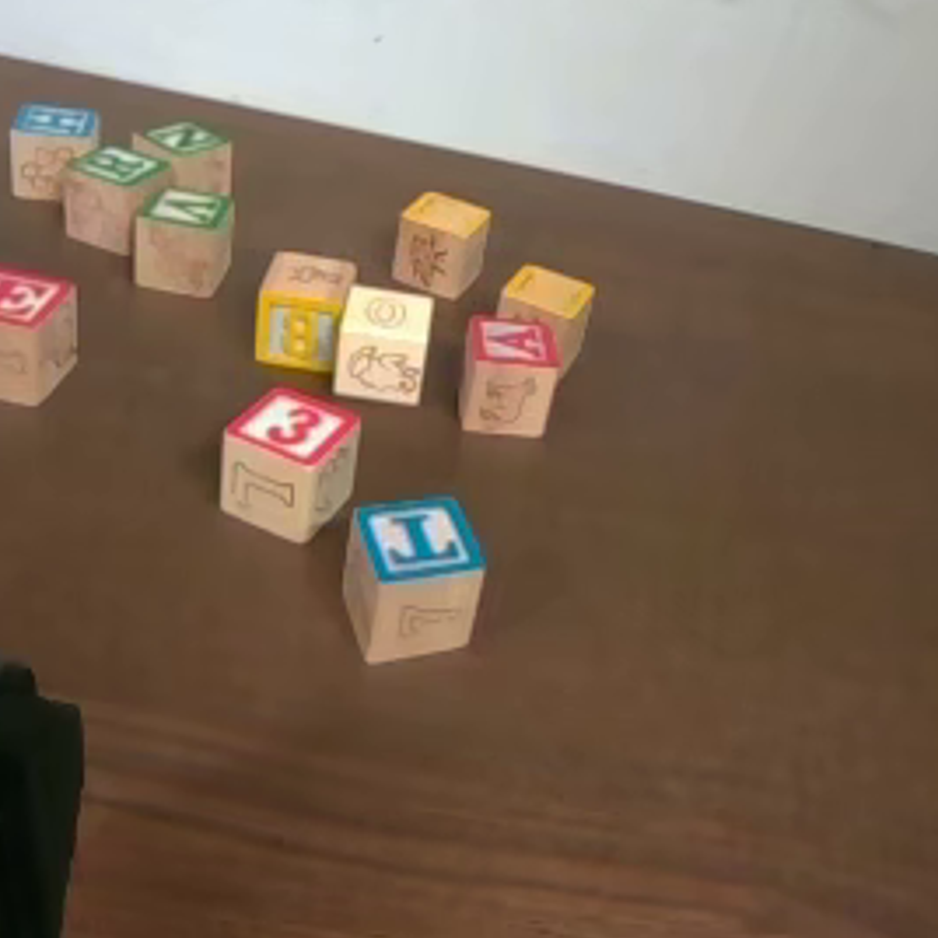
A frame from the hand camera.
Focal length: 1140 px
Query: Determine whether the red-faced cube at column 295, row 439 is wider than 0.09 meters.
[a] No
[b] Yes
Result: a
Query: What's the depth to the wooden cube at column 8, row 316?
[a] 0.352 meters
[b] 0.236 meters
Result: a
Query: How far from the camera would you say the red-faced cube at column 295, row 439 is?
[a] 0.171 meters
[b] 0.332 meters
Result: b
